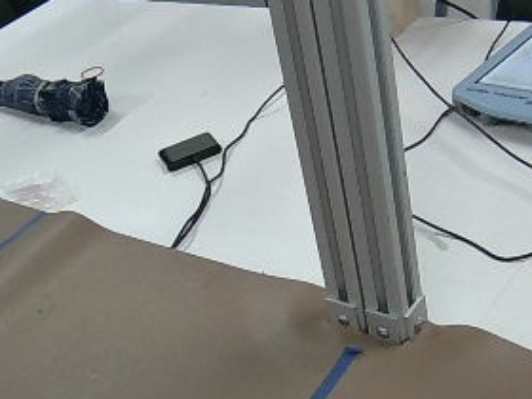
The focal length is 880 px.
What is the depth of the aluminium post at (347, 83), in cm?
53.1
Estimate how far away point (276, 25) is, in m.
0.508
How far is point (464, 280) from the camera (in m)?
0.818
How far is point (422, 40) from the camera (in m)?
1.229
